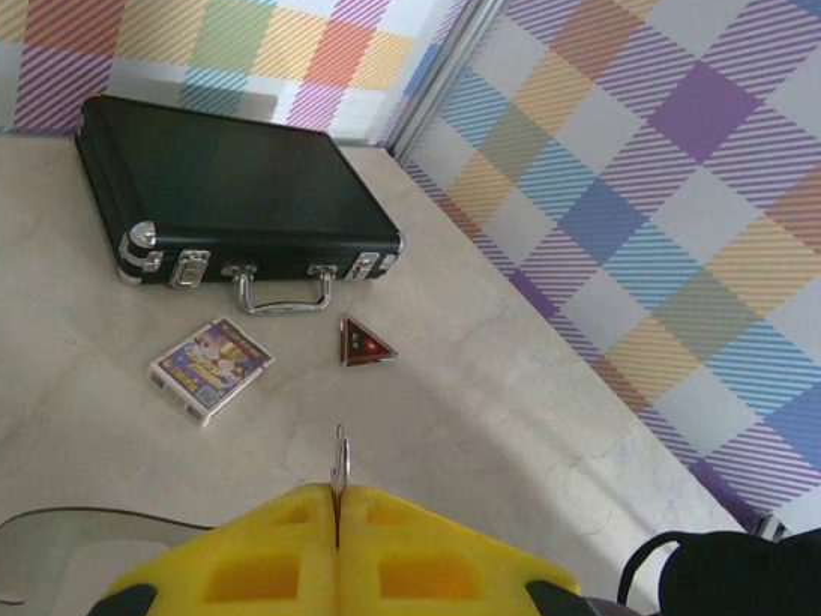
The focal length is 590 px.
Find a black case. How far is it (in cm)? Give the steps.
Position in the image: (236, 182)
Opposite edges: (90, 188), (404, 243)
Size in pixels = sqrt((404 - 90)^2 + (243 - 188)^2) = 319 px
Actual size: about 31.5 cm
Depth = focal length * actual size / size in pixels = 590 * 31.5 / 319 = 58.3 cm
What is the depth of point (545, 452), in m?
0.60
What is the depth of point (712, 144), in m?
0.70
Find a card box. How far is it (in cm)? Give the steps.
Position in the image: (210, 367)
Opposite edges: (186, 339), (237, 394)
Size in pixels = sqrt((237 - 186)^2 + (394 - 339)^2) = 75 px
Actual size: about 6.1 cm
Depth = focal length * actual size / size in pixels = 590 * 6.1 / 75 = 48.0 cm
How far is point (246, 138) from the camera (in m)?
0.63
